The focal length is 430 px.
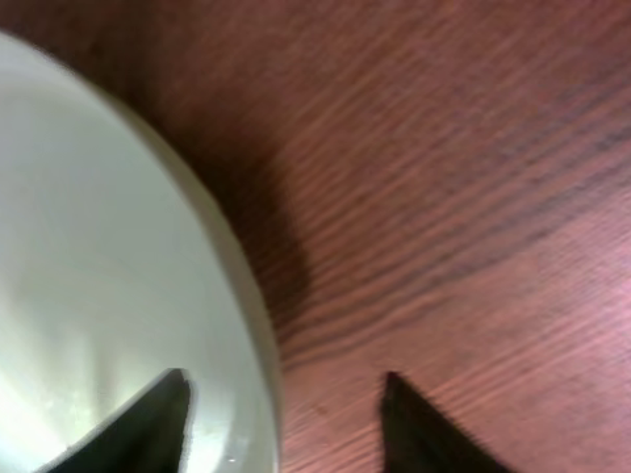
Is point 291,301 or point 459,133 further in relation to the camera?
point 291,301

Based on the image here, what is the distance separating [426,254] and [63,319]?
0.426 ft

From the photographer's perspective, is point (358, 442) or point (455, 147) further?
point (358, 442)

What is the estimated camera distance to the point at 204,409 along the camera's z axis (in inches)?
5.78

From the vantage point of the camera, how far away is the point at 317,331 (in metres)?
0.14

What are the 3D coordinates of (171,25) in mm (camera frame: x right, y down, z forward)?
(-45, -65, 128)

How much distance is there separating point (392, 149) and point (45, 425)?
0.17 meters

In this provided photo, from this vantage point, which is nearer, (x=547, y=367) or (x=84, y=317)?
(x=547, y=367)

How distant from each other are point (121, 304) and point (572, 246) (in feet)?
0.45

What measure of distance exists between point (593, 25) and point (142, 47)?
0.12 m

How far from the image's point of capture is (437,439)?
2.55 inches

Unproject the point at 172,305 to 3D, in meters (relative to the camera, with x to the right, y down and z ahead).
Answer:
(-0.047, 0.023, 0.138)

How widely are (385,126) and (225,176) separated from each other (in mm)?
51

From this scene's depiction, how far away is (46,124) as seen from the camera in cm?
12.7

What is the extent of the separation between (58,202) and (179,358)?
2.62 inches

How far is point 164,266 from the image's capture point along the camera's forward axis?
13.5cm

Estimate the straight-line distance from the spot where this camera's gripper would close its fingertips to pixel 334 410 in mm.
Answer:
56

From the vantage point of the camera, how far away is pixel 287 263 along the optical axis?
136 mm

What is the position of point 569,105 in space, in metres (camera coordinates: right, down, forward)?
(0.063, -0.033, 0.111)

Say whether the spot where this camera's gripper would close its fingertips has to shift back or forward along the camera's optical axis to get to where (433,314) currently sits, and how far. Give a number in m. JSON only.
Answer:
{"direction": "forward", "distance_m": 0.035}

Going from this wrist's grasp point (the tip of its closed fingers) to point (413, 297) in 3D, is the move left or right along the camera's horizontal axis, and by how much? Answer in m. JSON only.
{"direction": "right", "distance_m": 0.037}

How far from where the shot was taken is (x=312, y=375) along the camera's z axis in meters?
0.14

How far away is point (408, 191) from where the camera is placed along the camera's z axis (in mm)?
123

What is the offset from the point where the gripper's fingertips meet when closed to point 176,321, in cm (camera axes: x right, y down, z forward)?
(-3.9, -0.6, 4.5)

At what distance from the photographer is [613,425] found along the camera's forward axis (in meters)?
0.12
